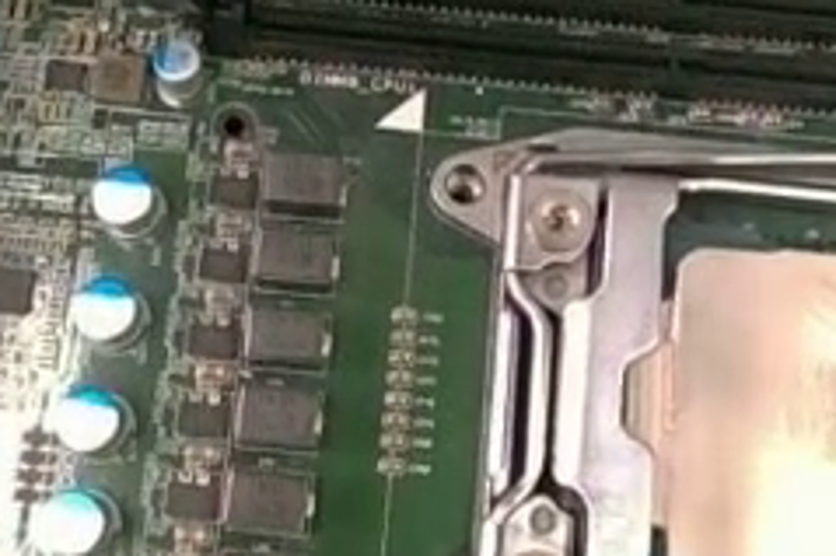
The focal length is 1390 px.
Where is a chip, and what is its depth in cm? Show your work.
Pixel: (267, 505)
Edges: (225, 501), (313, 501)
Size in pixels = 313 − 225 = 88 px
Real size ≈ 1.1 cm
Depth = focal length × real size ÷ size in pixels = 1390 × 1.1 ÷ 88 = 17.4 cm
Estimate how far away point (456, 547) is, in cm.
17.4
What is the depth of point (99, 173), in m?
0.19
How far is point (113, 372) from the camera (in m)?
0.18
